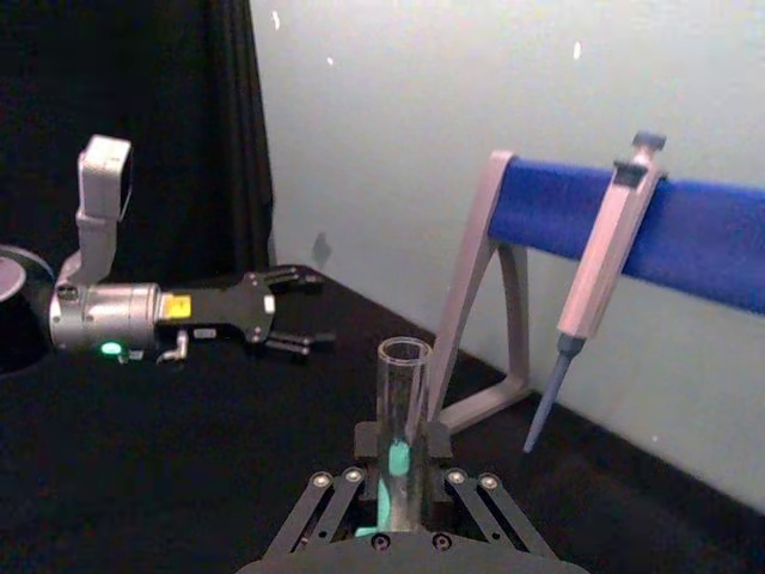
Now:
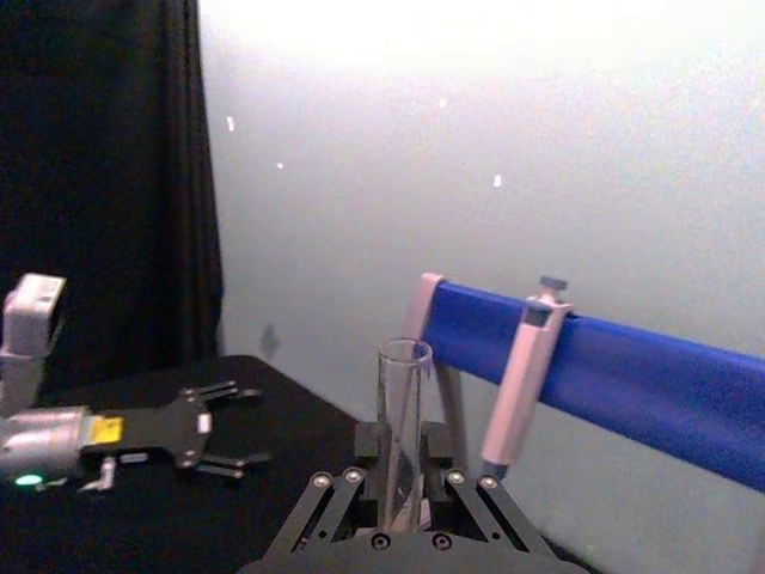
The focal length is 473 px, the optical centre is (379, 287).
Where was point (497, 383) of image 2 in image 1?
[576, 256]
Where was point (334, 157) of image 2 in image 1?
[389, 43]
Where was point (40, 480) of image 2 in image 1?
[121, 349]
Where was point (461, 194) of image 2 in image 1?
[534, 70]
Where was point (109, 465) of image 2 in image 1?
[183, 338]
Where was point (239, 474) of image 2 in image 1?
[306, 350]
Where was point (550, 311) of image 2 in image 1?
[645, 171]
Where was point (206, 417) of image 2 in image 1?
[271, 299]
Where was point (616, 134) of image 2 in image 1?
out of view
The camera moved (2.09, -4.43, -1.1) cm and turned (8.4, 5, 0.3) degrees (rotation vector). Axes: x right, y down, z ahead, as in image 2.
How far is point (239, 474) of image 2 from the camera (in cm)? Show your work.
Match in image 1: (306, 350)
Lens distortion: small
With the camera's turn undone = (306, 350) rotated by (-8.4, -5, -0.3) degrees = (260, 425)
Shift in y = 425 - 474 = -49 px
Pixels from centre = 425 - 287 = 138 px
Depth = (focal length * move down - pixels from centre * move ahead) / shift = (473 * (-4.43) - 138 * (-1.1)) / (-49) = (-2095.39 - (-151.8)) / (-49) = -1943.59 / (-49) = 39.7 cm
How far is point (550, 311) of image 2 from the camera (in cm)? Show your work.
Match in image 1: (645, 171)
Lens distortion: small
With the camera's turn undone = (645, 171) rotated by (-8.4, -5, -0.3) degrees = (587, 245)
Shift in y = 245 - 311 = -66 px
Pixels from centre = 245 - 287 = -42 px
Depth = (focal length * move down - pixels from centre * move ahead) / shift = (473 * (-4.43) - (-42) * (-1.1)) / (-66) = (-2095.39 - 46.2) / (-66) = -2141.59 / (-66) = 32.4 cm
